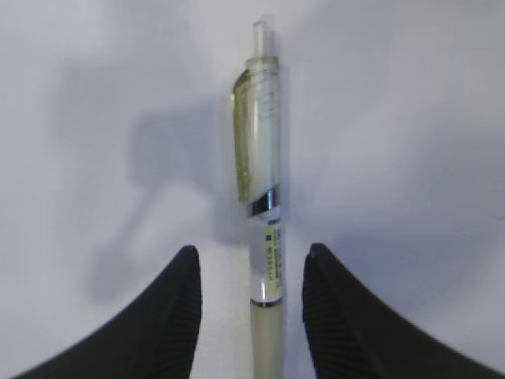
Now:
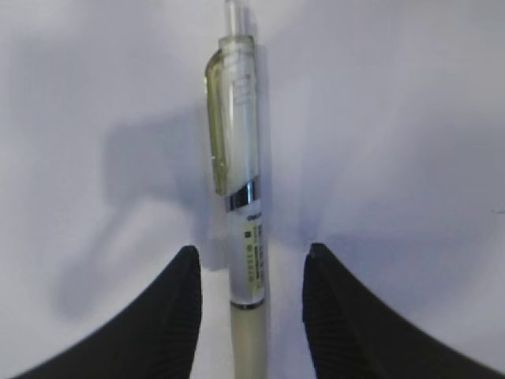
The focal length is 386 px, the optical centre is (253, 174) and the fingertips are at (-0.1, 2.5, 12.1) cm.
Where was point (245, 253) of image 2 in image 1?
[265, 255]
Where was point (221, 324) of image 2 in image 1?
[242, 320]
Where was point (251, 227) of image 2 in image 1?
[271, 231]
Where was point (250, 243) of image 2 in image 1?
[270, 246]
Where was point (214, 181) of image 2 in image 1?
[237, 189]
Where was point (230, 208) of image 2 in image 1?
[252, 214]
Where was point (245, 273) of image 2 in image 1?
[265, 273]
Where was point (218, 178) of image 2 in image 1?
[241, 187]
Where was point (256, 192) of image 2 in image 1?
[276, 199]
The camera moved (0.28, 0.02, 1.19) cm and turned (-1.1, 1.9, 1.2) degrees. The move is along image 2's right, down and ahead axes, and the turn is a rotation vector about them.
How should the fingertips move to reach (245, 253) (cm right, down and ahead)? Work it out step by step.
In image 1: (265, 255)
Lens distortion: small
Without the rotation = (265, 255) rotated by (1.1, -1.9, -1.2) degrees = (254, 247)
Shift in x = 254 - 245 = 9 px, too small to triangulate
Depth by eye ≈ 12.4 cm
Right of the camera = (x - centre x) · depth / focal length = (245 - 253) · 12.4 / 386 = -0.3 cm
Down from the camera = (y - centre y) · depth / focal length = (253 - 174) · 12.4 / 386 = 2.5 cm
Offset = (right, down, depth) - fingertips = (-0.3, 2.5, 12.4) - (-0.1, 2.5, 12.1) = (-0.2, 0.0, 0.3) cm
Would the fingertips close on that exact spot? yes
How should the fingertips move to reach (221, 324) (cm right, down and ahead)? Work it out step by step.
In image 1: (242, 320)
Lens distortion: small
Without the rotation = (242, 320) rotated by (1.1, -1.9, -1.2) degrees = (232, 312)
Shift in y = 312 - 324 = -12 px
Pixels from centre = 312 - 174 = 138 px
Depth = (focal length · move down - pixels from centre · move ahead) / shift = (386 · 0.02 - 138 · 1.19) / (-12) = (7.72 - 164.22) / (-12) = -156.5 / (-12) = 13.0 cm
Right of the camera = (x - centre x) · depth / focal length = (221 - 253) · 13.0 / 386 = -1.1 cm
Down from the camera = (y - centre y) · depth / focal length = (324 - 174) · 13.0 / 386 = 5.1 cm
Offset = (right, down, depth) - fingertips = (-1.1, 5.1, 13.0) - (-0.1, 2.5, 12.1) = (-1.0, 2.6, 0.9) cm
Would the fingertips close on that exact spot? no
